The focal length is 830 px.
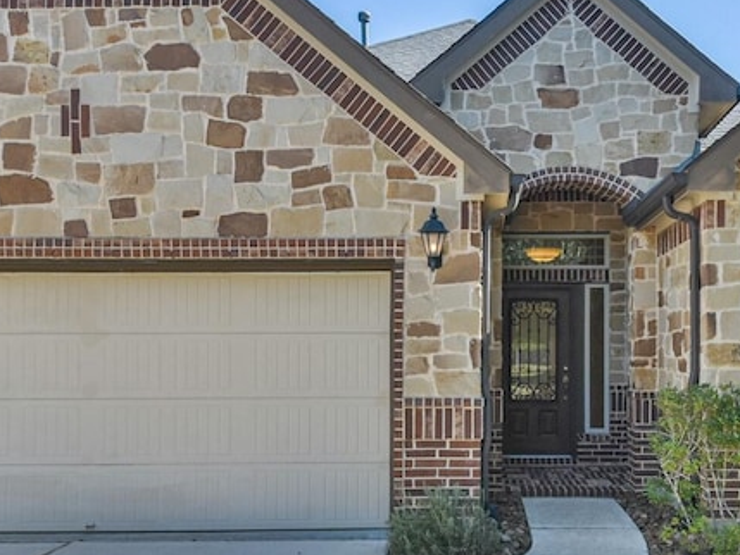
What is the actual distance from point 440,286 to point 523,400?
387cm

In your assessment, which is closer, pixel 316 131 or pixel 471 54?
pixel 316 131

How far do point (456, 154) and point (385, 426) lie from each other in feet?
8.28

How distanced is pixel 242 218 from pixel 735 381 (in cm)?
461

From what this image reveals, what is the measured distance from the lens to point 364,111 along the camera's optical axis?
754cm

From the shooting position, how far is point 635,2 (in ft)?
32.8

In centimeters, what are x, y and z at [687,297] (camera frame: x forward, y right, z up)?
(790, 313, -19)

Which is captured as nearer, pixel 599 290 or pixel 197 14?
pixel 197 14

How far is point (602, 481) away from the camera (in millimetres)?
9196

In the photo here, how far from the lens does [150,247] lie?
763cm

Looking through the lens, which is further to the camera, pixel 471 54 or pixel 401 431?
pixel 471 54

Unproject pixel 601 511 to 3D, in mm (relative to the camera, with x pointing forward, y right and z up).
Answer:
(7897, 2300, -2321)

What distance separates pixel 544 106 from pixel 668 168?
169 centimetres

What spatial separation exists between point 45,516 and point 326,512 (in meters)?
2.57

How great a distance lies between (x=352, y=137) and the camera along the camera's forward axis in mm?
7545

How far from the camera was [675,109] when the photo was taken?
10023 mm

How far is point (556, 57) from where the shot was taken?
33.7ft

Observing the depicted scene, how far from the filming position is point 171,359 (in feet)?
25.9

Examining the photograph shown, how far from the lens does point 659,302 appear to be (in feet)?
30.0

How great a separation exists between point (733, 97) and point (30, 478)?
874 cm

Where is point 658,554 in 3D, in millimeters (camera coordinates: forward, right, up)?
(6293, 2310, -2217)
